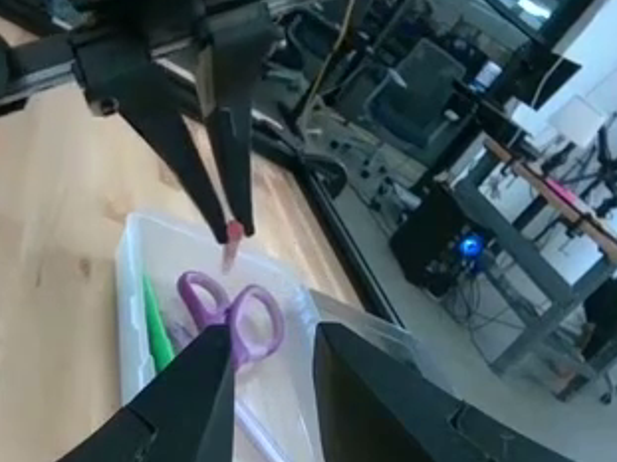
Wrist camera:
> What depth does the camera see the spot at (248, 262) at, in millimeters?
436 mm
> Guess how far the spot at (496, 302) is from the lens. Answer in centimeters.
360.8 cm
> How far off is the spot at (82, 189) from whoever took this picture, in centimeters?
44.5 cm
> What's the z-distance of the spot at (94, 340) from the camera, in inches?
12.8 in
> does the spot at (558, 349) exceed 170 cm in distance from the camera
yes
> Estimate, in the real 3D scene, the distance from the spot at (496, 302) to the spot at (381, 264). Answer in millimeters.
674 mm
